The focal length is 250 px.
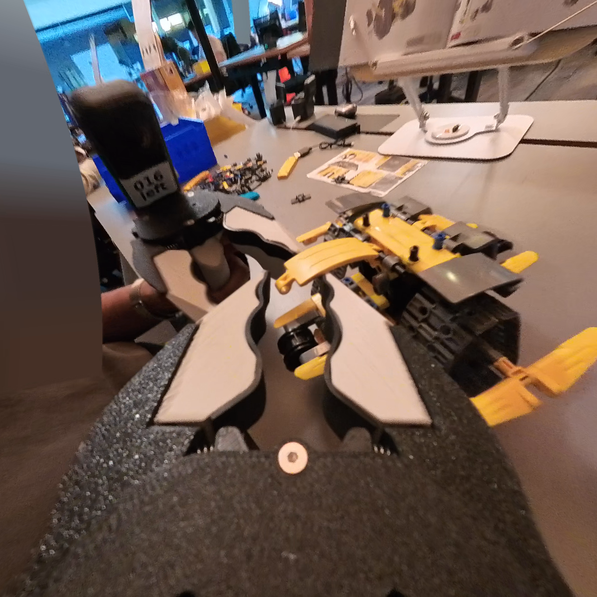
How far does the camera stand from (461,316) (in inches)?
5.17

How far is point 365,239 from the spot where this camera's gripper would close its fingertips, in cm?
5.8

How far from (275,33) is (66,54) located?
137.30 inches

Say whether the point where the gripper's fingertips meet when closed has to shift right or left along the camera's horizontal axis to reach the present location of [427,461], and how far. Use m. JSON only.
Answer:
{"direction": "right", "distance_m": 0.028}

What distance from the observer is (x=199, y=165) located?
701 millimetres

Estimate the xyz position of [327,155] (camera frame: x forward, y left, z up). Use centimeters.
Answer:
(56.7, -6.6, 32.3)

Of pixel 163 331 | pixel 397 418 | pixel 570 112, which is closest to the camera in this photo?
pixel 397 418

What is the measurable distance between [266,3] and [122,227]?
253.76 inches

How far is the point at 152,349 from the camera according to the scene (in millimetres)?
297

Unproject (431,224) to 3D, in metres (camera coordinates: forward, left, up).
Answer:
(0.164, -0.088, 0.049)

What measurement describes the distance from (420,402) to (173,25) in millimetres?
6776

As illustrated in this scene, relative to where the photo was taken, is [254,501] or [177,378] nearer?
[254,501]

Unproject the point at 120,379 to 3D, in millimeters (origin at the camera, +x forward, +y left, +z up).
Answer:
(236, 168, -76)

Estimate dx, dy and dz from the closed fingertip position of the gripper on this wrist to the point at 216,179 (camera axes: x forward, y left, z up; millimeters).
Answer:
(476, 206, 284)

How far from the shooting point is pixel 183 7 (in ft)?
14.686

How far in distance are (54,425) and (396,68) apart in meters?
0.578

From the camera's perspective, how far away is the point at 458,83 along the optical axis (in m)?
2.388

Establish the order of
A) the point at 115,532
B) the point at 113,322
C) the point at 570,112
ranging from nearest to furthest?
the point at 115,532 < the point at 113,322 < the point at 570,112

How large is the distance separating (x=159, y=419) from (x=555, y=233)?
0.400m

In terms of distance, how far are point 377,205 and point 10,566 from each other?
11.15 inches

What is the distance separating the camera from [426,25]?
0.342 meters

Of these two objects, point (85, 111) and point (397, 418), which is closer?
point (397, 418)

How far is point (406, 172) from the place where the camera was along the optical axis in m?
0.436

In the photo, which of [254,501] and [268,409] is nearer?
[254,501]

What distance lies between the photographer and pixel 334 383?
2.85 inches

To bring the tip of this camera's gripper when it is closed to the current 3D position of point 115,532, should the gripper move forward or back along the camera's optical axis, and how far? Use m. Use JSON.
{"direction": "back", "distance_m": 0.111}

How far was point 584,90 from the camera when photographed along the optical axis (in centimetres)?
191.6
